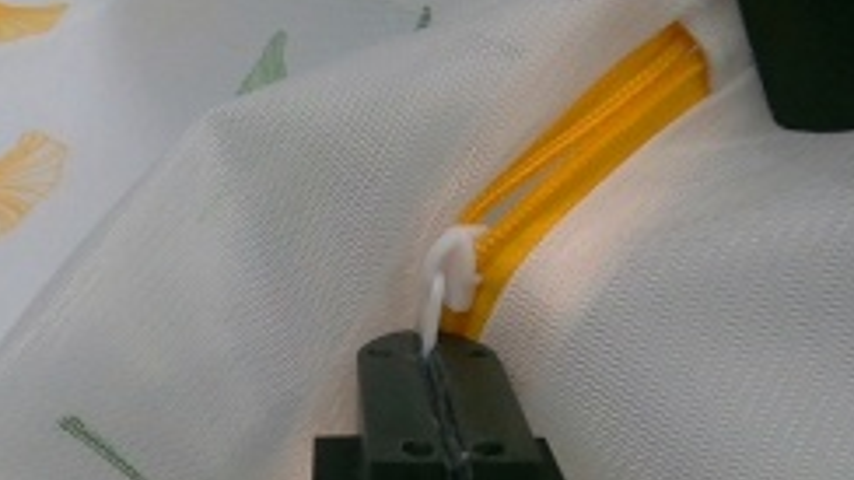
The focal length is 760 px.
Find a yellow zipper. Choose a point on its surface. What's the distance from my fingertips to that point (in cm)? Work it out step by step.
Where the fingertips would meet: pixel (409, 404), depth ~ 11.4 cm
Yellow zipper: pixel (579, 152), depth ~ 10.6 cm
Ahead = object depth - fingertip depth = 10.6 - 11.4 = -0.8 cm
Right of the fingertips ~ 2.3 cm
Down from the fingertips ~ -3.5 cm
Total distance = sqrt(ahead**2 + right**2 + down**2) = sqrt((-0.8)**2 + 2.3**2 + (-3.5)**2) = 4.3 cm
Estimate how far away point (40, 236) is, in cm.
17.7
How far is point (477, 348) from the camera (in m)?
0.11
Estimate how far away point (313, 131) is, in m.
0.11
